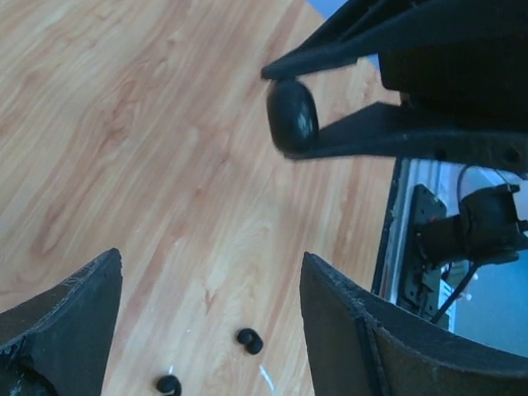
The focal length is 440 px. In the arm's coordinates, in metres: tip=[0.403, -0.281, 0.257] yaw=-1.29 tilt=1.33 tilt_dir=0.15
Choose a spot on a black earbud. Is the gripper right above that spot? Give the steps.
Black earbud: pixel (248, 338)
Where the gripper would land: (62, 336)
Gap right in the picture ≈ 0.176 m
Gap up in the picture ≈ 0.010 m
Picture right, in the arm's axes = (cos(yaw), sin(yaw)) = (cos(-1.29), sin(-1.29)) = (0.277, -0.961)
Picture up, in the arm's axes = (-sin(yaw), cos(yaw)) = (0.961, 0.277)
Move = gap right × picture right + gap up × picture up = 0.176 × (0.277, -0.961) + 0.010 × (0.961, 0.277) = (0.058, -0.166) m
New position = tip + move = (0.403, -0.281) + (0.058, -0.166) = (0.461, -0.447) m
Length of the move = √(0.058² + (-0.166)²) = 0.176 m
Lined up (within 0.02 m)? 0.176 ≥ 0.02, so no
